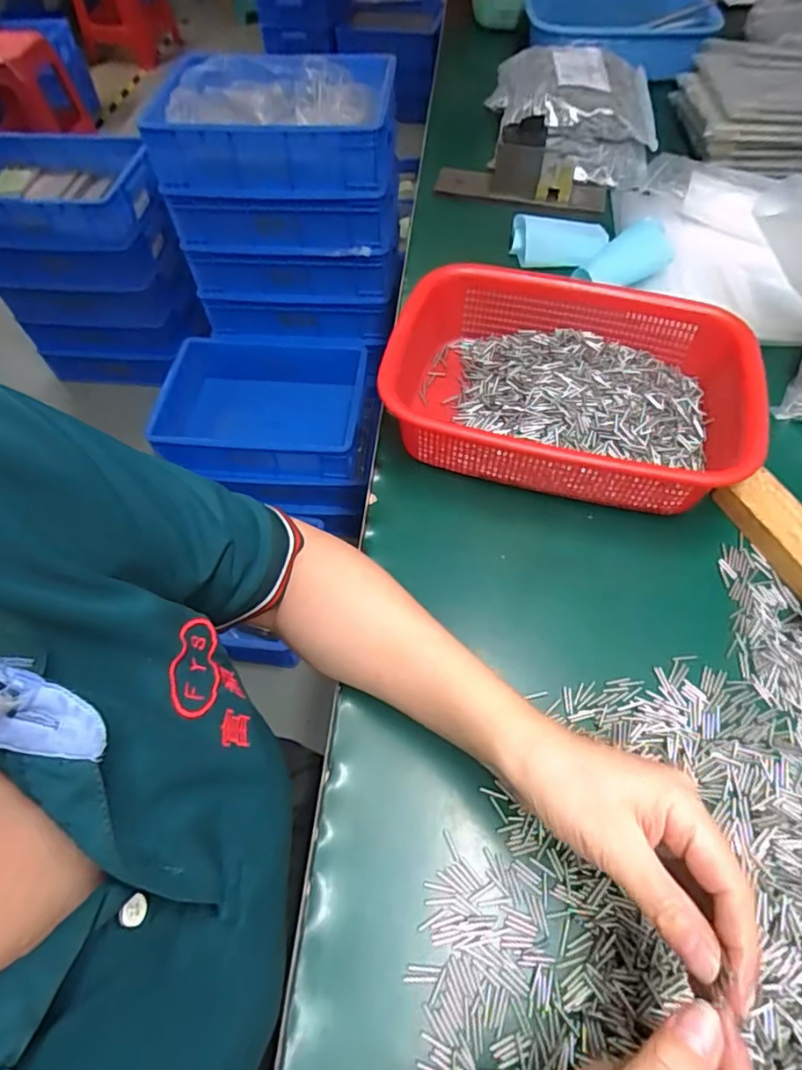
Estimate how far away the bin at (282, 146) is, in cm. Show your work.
Edges: (137, 126), (395, 126)
Physical size ≈ 46.8 cm
Size in pixels = 395 − 137 = 258 px
Focal length ≈ 570 px
Depth = focal length × physical size ÷ size in pixels = 570 × 46.8 ÷ 258 = 103.4 cm
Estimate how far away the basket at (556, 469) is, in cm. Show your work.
Edges: (383, 354), (769, 425)
Physical size ≈ 33.5 cm
Size in pixels = √((769 − 383)² + (425 − 354)²) = 392 px
Depth = focal length × physical size ÷ size in pixels = 570 × 33.5 ÷ 392 = 48.7 cm
